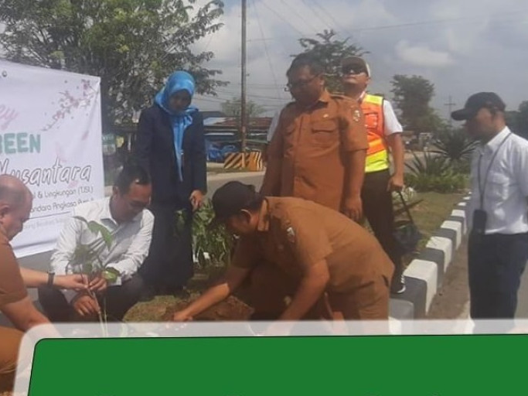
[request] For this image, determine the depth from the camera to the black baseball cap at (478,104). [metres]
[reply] 4.614
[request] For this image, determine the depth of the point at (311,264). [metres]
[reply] 5.538
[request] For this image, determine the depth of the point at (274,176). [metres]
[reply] 6.191
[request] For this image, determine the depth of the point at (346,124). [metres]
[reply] 5.958
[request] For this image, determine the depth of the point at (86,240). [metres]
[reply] 5.697
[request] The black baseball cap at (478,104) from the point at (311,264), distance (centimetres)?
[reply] 145.7
